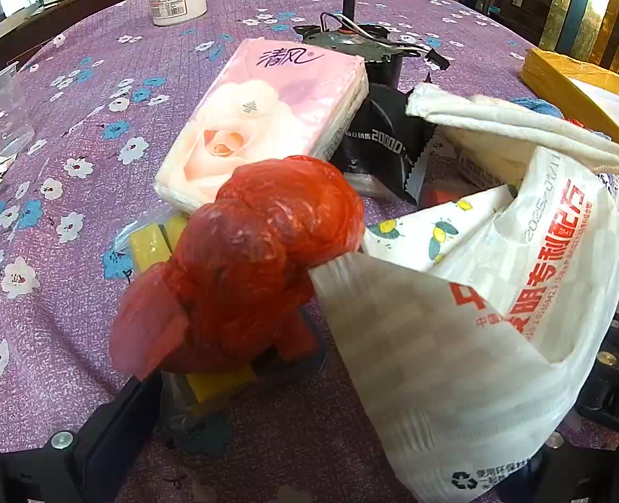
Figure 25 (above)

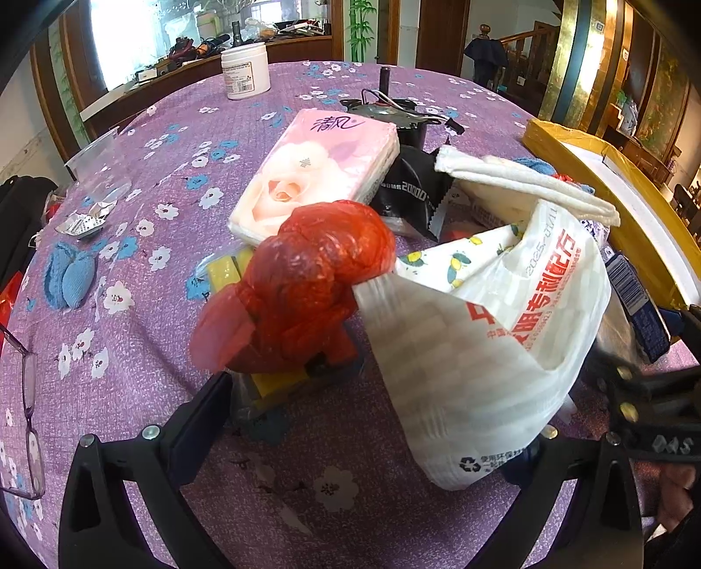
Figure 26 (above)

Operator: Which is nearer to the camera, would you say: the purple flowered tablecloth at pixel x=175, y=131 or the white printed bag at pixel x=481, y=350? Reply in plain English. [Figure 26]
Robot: Checking the purple flowered tablecloth at pixel x=175, y=131 against the white printed bag at pixel x=481, y=350, the one with less depth is the white printed bag.
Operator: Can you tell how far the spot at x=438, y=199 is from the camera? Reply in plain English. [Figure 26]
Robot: The spot at x=438, y=199 sits 12.8 cm from the camera.
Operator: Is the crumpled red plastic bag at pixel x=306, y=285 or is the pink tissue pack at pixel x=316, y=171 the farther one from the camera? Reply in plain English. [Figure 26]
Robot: Of the crumpled red plastic bag at pixel x=306, y=285 and the pink tissue pack at pixel x=316, y=171, the one farther from the camera is the pink tissue pack.
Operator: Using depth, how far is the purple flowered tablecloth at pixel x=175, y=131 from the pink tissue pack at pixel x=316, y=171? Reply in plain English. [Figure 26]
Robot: The distance of the purple flowered tablecloth at pixel x=175, y=131 from the pink tissue pack at pixel x=316, y=171 is about 39.4 cm.
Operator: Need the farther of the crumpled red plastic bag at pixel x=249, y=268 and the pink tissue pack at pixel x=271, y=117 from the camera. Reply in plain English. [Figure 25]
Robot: Comparing the pink tissue pack at pixel x=271, y=117 and the crumpled red plastic bag at pixel x=249, y=268, the more distant object is the pink tissue pack.
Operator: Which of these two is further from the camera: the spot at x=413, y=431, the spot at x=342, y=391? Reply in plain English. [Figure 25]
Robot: From the camera's viewpoint, the farther of the spot at x=413, y=431 and the spot at x=342, y=391 is the spot at x=342, y=391.
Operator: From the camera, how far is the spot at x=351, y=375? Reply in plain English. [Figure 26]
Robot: The distance from the camera to the spot at x=351, y=375 is 11.1 cm.
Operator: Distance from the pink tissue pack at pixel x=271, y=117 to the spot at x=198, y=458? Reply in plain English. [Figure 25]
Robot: The 3D distance between the spot at x=198, y=458 and the pink tissue pack at pixel x=271, y=117 comes to 11.7 cm.
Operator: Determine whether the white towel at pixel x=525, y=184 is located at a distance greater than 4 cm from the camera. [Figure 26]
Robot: Yep
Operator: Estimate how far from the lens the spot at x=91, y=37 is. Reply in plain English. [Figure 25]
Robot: The z-distance from the camera to the spot at x=91, y=37 is 37.8 cm.
